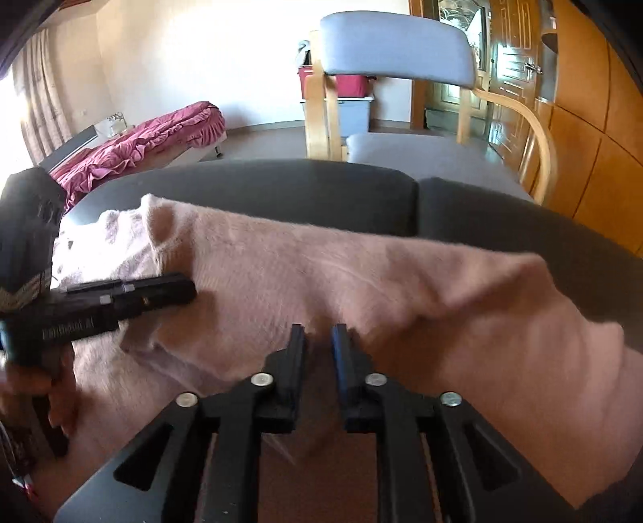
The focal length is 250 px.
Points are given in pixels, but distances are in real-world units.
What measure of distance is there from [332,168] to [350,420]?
26.9 cm

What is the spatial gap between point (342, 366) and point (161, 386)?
0.119m

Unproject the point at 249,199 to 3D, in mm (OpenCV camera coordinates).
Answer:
(-73, -74, 252)

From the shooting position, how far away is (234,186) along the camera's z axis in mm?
278

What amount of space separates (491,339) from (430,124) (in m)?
2.660

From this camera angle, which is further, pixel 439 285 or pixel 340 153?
pixel 340 153

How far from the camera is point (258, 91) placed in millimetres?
1874

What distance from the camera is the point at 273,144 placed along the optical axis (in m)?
1.857

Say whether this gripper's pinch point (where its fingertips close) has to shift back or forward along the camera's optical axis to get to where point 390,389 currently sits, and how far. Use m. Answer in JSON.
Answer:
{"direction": "back", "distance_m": 0.060}

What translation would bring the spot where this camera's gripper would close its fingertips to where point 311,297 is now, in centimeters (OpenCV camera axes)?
(-0.4, -2.1, 0.2)

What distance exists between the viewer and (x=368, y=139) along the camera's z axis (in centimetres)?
58.1

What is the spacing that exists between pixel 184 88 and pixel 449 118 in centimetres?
290.5

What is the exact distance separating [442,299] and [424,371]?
0.039 meters

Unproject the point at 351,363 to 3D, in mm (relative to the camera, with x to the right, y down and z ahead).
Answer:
(12, 34, 84)

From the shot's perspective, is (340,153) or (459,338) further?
(340,153)

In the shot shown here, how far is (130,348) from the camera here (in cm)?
13.2

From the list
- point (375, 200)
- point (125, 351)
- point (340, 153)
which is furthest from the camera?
point (340, 153)

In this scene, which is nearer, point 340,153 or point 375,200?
point 375,200

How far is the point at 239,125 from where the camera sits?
2.179 m

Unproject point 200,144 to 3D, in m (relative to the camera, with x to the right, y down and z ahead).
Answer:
(-0.836, -0.884, 1.460)

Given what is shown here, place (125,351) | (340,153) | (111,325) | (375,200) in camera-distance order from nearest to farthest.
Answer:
(111,325) < (125,351) < (375,200) < (340,153)

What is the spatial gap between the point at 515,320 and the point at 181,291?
210 millimetres

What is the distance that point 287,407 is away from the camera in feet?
0.222

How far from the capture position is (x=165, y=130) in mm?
1147

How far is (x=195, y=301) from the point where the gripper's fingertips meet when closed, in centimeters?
8.3

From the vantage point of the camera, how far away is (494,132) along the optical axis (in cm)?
156.2

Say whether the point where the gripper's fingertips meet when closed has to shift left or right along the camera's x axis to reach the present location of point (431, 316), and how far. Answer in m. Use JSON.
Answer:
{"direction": "right", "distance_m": 0.060}
